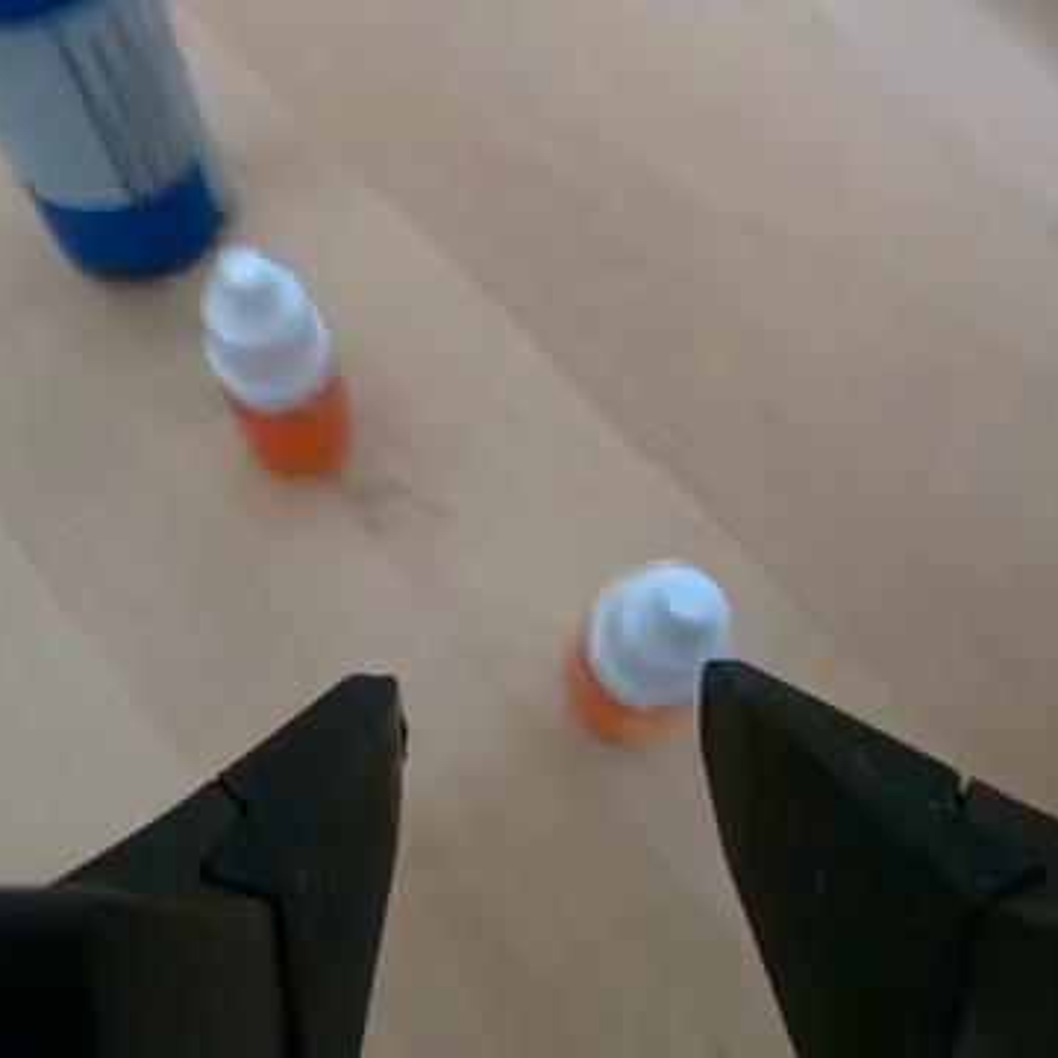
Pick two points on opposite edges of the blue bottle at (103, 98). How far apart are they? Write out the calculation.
Physical span ≈ 3.3 cm
Endpoints: (5, 159), (178, 53)
Span in the image = √((178 − 5)² + (159 − 53)²) = 203 px
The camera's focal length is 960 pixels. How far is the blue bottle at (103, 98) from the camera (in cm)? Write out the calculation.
Distance from the camera = focal length × physical span / span in the image = 960 × 3.3 / 203 = 15.6 cm
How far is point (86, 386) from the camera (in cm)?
17.8
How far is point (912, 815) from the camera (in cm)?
6.9
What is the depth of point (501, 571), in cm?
16.5
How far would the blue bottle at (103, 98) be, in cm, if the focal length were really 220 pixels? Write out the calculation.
Distance from the camera = focal length × physical span / span in the image = 220 × 3.3 / 203 = 3.6 cm
